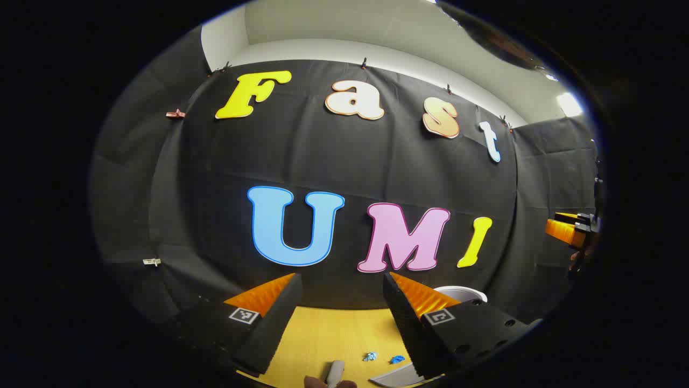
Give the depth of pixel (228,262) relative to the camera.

47.8 centimeters

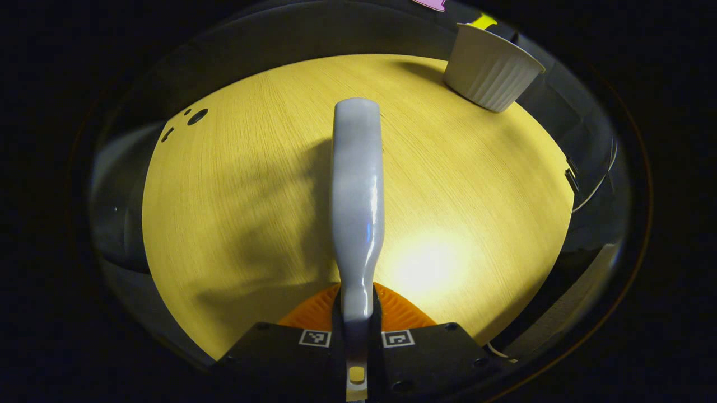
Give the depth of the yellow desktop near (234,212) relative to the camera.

15.0 centimeters

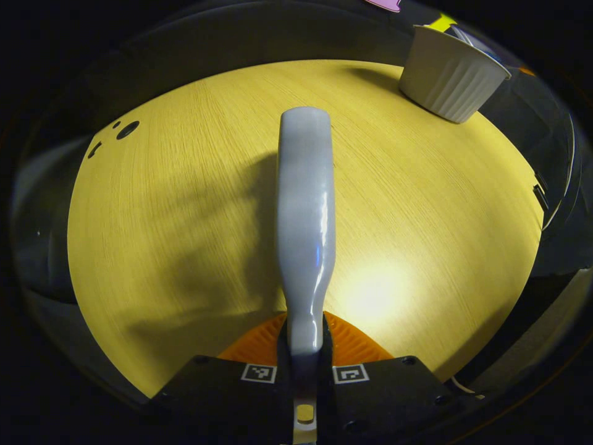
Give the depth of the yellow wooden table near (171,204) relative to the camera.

16.5 centimeters

